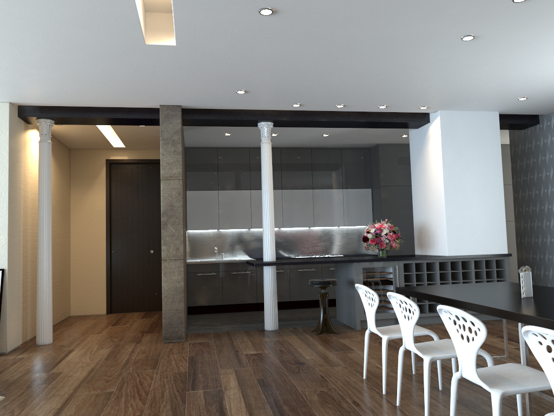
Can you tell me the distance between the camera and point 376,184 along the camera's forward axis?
30.1ft

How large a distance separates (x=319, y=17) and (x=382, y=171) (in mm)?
5463

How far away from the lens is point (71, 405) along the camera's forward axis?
3.69m

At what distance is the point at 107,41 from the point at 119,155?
16.0ft

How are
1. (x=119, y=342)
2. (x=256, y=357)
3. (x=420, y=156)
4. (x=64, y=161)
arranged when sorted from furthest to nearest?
1. (x=64, y=161)
2. (x=420, y=156)
3. (x=119, y=342)
4. (x=256, y=357)

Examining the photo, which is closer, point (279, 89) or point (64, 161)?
point (279, 89)

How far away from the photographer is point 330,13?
12.5 feet

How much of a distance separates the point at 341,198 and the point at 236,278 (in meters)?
2.55

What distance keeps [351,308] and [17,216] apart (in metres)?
4.51

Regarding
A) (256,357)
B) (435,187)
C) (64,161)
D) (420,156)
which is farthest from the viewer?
(64,161)

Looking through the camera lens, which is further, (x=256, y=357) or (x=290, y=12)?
(x=256, y=357)

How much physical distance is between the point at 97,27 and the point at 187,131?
12.2 feet

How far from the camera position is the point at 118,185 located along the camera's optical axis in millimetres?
8894

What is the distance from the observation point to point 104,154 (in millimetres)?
8803

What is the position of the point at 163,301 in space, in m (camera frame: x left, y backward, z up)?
(1.42, -5.96, -1.17)

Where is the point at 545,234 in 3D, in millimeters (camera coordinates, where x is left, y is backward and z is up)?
(-4102, -7326, -409)

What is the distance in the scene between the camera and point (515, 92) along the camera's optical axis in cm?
607

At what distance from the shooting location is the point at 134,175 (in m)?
8.95

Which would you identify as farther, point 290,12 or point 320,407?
point 290,12

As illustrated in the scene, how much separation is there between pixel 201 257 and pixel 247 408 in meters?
5.74

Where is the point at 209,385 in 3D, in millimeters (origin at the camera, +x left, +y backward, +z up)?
(579, -4088, -1514)

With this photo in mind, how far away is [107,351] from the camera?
5.54 metres

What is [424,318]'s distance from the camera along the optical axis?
6.67 meters
